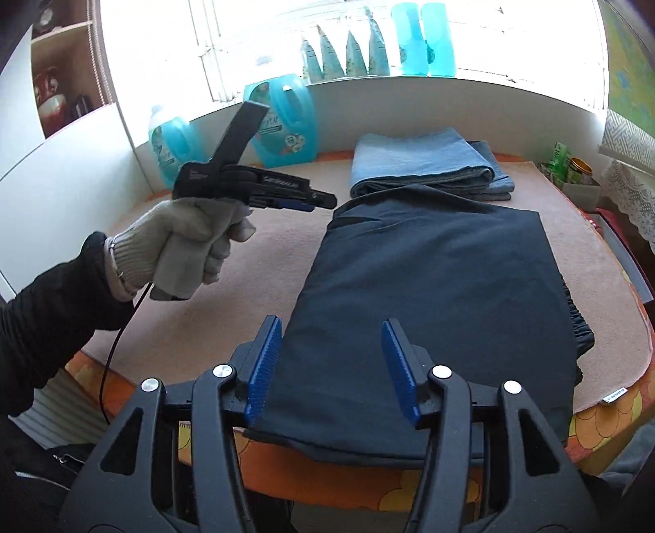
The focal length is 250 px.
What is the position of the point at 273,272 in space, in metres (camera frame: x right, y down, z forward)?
(-0.064, 0.013, 0.294)

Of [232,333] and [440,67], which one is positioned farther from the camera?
[440,67]

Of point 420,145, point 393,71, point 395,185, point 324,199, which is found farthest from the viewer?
point 393,71

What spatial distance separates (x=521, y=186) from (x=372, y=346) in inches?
16.75

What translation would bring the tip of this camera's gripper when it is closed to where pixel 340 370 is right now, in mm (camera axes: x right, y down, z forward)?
(7, 38, 32)

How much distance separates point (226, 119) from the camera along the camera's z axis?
1.776 feet

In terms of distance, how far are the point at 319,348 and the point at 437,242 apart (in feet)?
0.467

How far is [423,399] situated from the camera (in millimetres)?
66

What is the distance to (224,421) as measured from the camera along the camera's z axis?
0.177 feet

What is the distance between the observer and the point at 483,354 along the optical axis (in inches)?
5.49

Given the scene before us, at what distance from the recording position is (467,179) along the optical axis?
30.1 cm

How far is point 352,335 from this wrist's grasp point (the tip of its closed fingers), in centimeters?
5.5

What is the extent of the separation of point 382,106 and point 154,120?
0.591m

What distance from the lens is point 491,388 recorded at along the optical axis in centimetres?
6.7

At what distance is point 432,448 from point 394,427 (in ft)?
0.304

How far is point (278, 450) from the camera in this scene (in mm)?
147

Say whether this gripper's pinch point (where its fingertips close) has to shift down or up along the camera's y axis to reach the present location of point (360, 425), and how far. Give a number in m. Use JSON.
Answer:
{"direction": "down", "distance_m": 0.062}

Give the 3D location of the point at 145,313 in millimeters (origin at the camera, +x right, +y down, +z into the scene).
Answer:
(-246, 70, 274)

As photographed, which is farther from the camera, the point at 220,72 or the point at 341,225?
the point at 220,72

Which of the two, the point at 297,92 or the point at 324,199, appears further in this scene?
the point at 297,92

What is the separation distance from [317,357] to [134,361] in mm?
230

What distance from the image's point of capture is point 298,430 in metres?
0.130

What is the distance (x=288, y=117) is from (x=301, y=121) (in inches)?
1.16

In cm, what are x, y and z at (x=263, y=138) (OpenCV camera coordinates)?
(-14.2, -27.1, 50.4)

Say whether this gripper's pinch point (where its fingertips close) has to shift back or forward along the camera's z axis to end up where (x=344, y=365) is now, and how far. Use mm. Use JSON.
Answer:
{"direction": "forward", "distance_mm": 34}

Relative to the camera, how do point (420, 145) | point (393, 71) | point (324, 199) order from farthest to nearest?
point (393, 71), point (420, 145), point (324, 199)

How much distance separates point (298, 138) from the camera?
502 mm
